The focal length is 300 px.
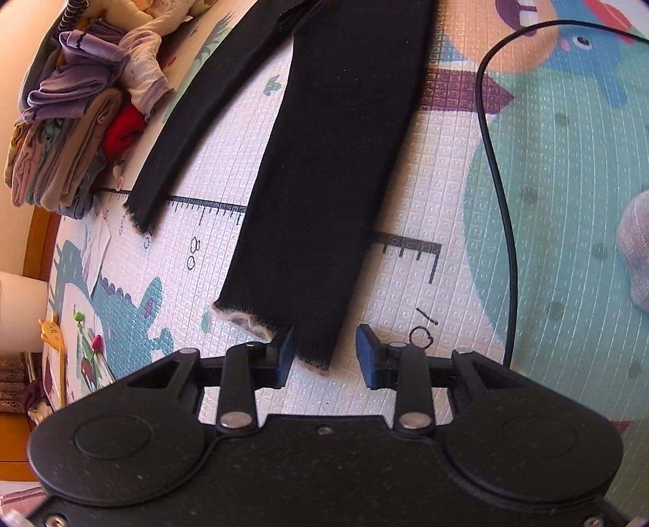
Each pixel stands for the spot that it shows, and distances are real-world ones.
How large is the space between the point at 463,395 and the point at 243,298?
0.522ft

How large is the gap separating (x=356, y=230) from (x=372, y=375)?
91mm

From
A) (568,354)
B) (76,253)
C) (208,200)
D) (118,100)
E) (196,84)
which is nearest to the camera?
(568,354)

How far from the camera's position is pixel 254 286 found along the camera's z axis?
7.80 inches

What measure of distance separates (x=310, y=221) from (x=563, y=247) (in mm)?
148

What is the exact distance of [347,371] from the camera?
167 millimetres

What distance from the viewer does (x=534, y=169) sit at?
131mm

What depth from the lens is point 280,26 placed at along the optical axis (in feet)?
0.782

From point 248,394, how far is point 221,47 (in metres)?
0.396

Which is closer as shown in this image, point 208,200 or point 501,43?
point 501,43

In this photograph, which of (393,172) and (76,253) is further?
(76,253)

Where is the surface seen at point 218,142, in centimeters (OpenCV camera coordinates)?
(-10.5, -11.7, 26.5)

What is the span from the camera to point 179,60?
15.34 inches

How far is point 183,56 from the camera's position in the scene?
0.387 metres

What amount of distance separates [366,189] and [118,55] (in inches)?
18.65

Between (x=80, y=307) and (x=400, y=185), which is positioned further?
(x=80, y=307)

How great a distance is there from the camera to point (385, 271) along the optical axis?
16.6cm

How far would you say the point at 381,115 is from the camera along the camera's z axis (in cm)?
17.5

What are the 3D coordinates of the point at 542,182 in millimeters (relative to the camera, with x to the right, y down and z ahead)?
(117, -43, 128)

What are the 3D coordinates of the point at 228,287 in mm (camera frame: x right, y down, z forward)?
(-70, 18, 208)

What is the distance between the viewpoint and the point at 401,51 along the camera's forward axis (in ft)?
0.571

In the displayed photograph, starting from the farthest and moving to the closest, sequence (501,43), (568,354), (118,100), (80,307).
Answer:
(80,307), (118,100), (501,43), (568,354)

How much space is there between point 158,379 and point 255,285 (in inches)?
4.85
